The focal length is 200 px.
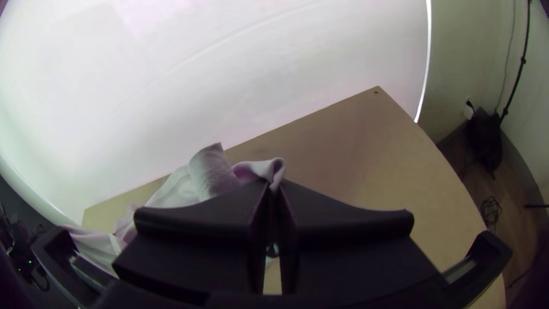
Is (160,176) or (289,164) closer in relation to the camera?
(289,164)

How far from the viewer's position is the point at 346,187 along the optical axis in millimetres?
290

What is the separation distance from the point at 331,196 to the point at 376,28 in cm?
38.0

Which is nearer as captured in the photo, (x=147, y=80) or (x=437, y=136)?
(x=147, y=80)

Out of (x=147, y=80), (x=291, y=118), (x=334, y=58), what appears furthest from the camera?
(x=291, y=118)

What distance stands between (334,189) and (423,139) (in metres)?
0.193

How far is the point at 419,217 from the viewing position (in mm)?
209

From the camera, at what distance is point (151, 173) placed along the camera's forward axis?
1.570ft

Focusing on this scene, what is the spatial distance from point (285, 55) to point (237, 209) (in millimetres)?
360

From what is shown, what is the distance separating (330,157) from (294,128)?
0.363 feet

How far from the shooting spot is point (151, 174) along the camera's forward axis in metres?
0.481

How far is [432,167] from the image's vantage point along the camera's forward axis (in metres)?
0.245

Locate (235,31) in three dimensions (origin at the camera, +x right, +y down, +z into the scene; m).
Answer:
(-0.068, -0.178, 0.317)

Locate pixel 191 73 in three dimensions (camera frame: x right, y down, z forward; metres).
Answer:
(-0.158, -0.110, 0.346)

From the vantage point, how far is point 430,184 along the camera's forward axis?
22.9cm

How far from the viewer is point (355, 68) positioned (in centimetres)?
42.2

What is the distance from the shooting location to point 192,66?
0.338 m

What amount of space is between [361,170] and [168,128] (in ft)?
1.342

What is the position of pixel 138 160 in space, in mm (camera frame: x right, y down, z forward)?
(-369, 82, 442)

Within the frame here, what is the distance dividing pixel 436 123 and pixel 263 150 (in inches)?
32.65

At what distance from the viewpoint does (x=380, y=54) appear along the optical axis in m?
0.411

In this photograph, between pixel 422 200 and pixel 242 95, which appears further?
pixel 242 95

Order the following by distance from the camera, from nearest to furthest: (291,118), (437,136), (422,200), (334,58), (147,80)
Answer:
1. (422,200)
2. (147,80)
3. (334,58)
4. (291,118)
5. (437,136)
